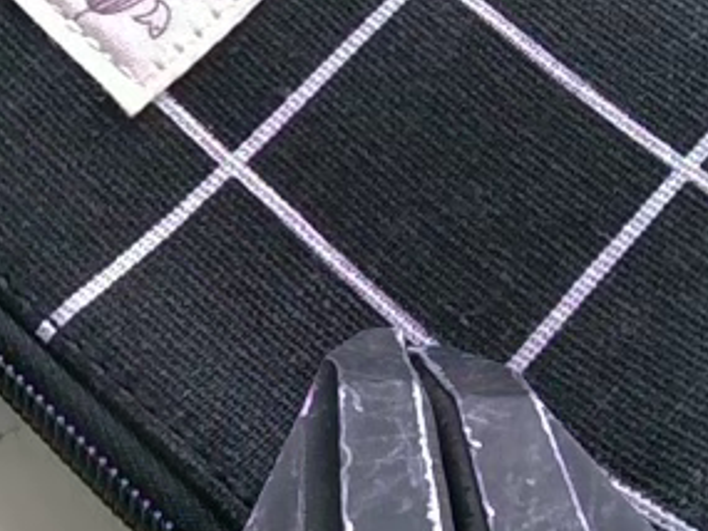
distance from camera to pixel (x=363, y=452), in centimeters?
7.3

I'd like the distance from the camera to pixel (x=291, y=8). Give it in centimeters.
12.1

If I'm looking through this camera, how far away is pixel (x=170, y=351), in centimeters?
10.3

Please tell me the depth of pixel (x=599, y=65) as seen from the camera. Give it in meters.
0.119

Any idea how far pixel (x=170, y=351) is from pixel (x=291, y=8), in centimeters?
4.6

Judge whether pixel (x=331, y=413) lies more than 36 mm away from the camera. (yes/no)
yes

